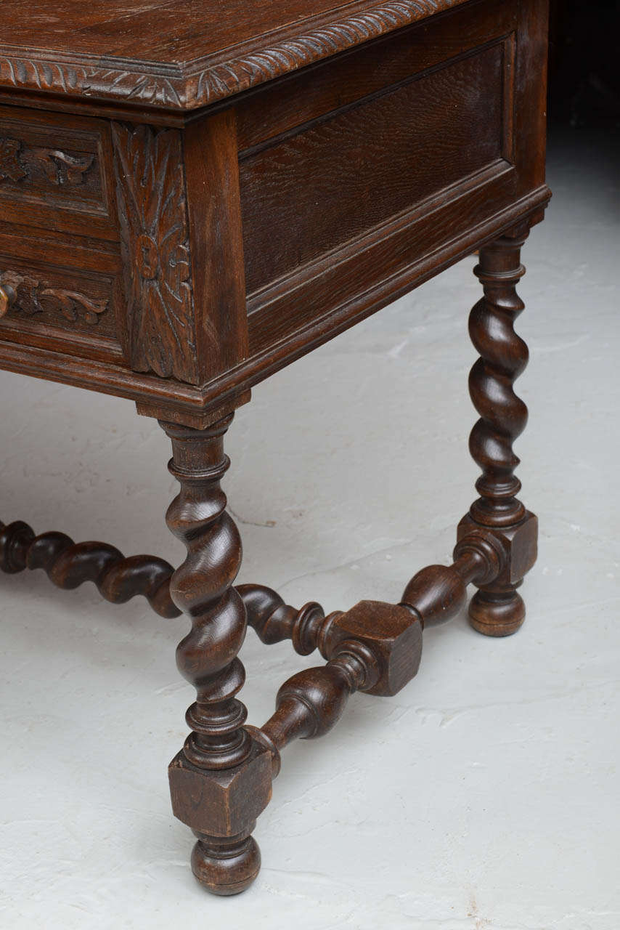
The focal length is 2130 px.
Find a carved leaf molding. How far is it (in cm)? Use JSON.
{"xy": [155, 249], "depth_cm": 200.4}
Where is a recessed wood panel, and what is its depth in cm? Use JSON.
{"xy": [369, 163], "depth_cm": 223.3}
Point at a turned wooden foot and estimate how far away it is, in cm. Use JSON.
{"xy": [214, 673], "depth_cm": 222.5}
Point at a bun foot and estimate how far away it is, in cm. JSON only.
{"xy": [226, 863], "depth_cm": 231.5}
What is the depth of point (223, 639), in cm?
219.9
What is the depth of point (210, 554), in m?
2.168
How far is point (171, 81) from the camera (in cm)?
190.5
